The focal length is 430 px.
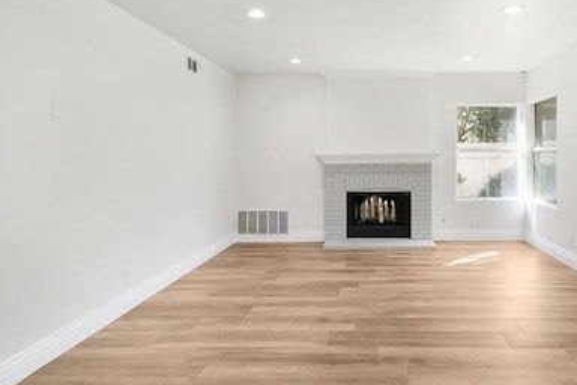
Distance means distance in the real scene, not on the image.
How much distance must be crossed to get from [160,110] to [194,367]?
7.64ft

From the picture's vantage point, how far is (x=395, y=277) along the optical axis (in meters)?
4.30

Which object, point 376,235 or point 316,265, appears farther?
point 376,235

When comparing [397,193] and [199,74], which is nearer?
[199,74]

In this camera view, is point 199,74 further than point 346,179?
No

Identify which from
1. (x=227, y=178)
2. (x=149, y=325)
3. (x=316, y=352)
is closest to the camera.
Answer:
(x=316, y=352)

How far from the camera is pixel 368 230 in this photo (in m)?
6.02

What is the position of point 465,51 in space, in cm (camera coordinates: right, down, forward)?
(197, -156, 444)

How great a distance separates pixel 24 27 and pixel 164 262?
2.32 meters

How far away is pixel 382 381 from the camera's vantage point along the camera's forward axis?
2324 mm

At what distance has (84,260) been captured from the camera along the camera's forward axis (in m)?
3.13

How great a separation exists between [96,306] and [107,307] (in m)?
0.12

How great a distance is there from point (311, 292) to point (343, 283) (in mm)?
397

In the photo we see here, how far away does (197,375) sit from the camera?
101 inches

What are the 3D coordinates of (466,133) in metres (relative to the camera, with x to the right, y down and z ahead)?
(2.58, -0.86, 5.84)

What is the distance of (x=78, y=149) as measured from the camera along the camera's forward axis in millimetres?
3034

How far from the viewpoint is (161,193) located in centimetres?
413

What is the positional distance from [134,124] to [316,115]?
9.73 feet

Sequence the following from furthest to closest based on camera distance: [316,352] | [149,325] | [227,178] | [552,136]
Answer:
[227,178], [552,136], [149,325], [316,352]

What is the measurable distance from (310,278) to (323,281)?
0.18 m

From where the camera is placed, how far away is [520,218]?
574cm

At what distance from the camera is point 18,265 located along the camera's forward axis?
2.59m

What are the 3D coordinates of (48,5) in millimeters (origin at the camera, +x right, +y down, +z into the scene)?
(-1412, -1129, 2733)
